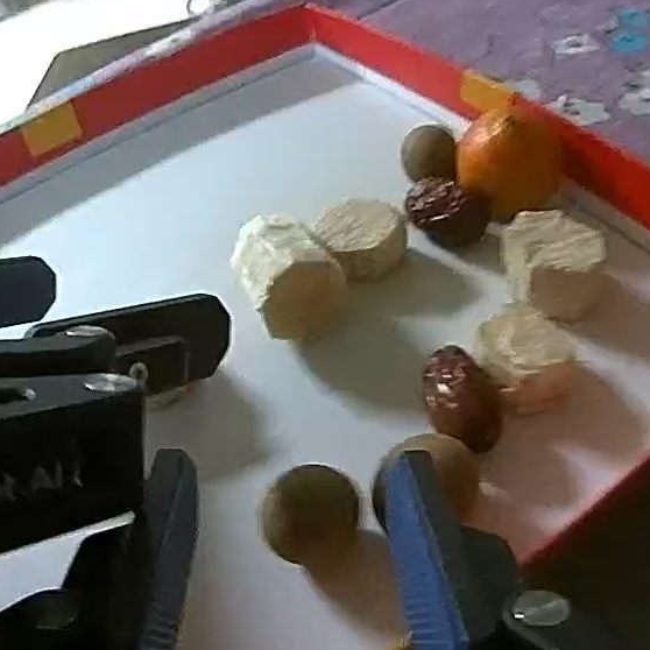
Before the grasp: does the orange at x=509, y=155 fit within a 3.1 inches grip aperture?
Answer: yes
the pale peeled chunk at x=289, y=276 broader than 2 inches
Answer: no
I'd like the real length of the pale peeled chunk at x=289, y=276, please. Answer in inches.
Answer: 1.4 inches
